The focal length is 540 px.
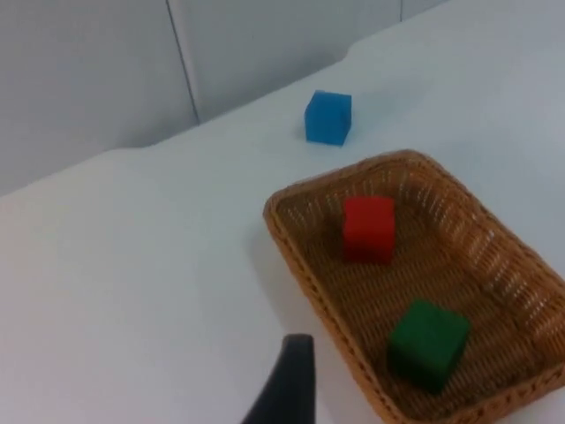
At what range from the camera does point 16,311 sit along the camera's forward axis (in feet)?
1.862

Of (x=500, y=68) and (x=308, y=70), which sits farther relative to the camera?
(x=308, y=70)

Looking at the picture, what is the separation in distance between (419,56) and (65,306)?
0.633 meters

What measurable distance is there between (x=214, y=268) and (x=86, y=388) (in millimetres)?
170

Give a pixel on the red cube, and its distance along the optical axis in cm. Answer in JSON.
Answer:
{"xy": [368, 228], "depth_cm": 52.5}

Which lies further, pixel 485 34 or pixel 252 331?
pixel 485 34

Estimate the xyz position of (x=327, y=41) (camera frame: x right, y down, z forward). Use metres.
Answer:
(0.067, -0.289, 0.873)

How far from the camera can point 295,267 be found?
49.6 cm

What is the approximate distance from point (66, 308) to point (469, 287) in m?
0.407

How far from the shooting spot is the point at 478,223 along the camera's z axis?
527 mm

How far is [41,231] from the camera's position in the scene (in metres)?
0.651

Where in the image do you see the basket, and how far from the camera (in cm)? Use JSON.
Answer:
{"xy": [305, 266], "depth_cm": 49.6}

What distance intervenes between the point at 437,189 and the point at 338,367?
0.216m

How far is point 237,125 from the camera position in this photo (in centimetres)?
77.1

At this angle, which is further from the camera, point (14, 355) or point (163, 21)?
point (163, 21)

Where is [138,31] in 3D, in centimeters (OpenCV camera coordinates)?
(-18.3, -23.5, 67.4)

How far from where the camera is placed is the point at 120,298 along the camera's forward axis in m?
0.567

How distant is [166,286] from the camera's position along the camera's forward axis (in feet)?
1.881

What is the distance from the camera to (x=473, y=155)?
0.679 meters
